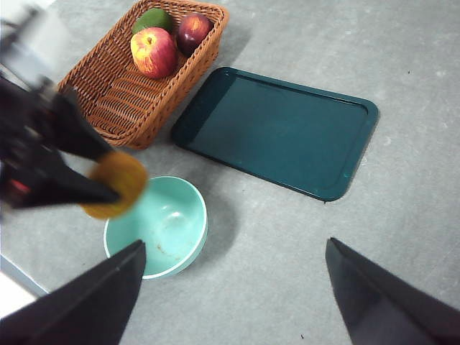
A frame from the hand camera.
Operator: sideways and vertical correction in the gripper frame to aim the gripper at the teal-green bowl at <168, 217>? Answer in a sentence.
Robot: The gripper should go 8.9 centimeters to the left and 13.8 centimeters down.
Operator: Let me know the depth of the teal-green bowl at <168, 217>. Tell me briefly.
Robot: 42.6 centimeters from the camera.
